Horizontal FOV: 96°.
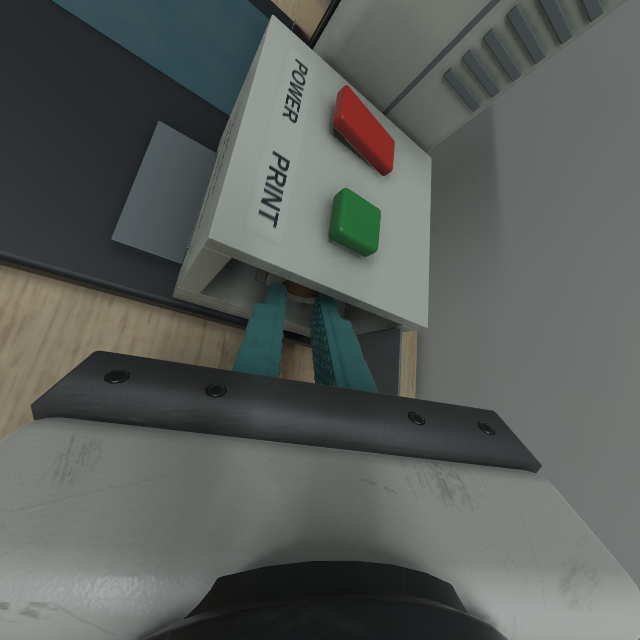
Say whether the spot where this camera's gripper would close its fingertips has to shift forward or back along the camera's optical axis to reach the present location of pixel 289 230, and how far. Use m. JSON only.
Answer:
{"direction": "back", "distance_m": 0.058}

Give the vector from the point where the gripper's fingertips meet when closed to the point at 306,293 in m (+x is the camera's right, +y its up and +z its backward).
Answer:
(0.005, 0.008, -0.008)

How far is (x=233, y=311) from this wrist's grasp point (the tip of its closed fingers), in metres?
0.04

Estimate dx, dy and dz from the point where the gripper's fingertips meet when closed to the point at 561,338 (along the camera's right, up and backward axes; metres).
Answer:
(0.211, -0.024, -0.049)

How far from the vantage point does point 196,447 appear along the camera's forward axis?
0.167 feet

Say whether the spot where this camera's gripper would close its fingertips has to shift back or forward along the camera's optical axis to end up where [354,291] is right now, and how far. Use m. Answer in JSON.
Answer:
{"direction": "back", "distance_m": 0.042}

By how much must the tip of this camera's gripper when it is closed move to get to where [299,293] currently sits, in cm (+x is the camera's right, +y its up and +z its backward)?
(0.0, 0.8, -0.8)

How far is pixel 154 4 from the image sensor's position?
0.679ft

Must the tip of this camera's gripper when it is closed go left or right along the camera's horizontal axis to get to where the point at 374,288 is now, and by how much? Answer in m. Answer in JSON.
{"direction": "right", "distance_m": 0.043}

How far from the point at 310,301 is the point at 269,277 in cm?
3.8

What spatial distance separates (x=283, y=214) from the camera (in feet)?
0.41

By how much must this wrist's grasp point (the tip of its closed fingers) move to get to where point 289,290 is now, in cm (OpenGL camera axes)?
(-0.6, 1.0, -0.4)

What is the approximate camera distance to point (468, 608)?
0.04m

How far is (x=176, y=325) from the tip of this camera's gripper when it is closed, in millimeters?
88

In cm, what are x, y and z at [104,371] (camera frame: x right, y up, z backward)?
(-4.7, -1.1, -6.3)

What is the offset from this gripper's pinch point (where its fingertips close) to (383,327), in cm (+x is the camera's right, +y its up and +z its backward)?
(5.5, -1.4, -0.1)

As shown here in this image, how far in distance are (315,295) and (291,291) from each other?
0.053 ft

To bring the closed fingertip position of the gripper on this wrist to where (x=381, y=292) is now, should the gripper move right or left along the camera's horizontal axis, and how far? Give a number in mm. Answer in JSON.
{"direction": "right", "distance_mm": 47}

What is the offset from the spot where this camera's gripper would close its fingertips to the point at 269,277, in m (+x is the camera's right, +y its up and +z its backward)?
(-0.016, 0.016, 0.013)
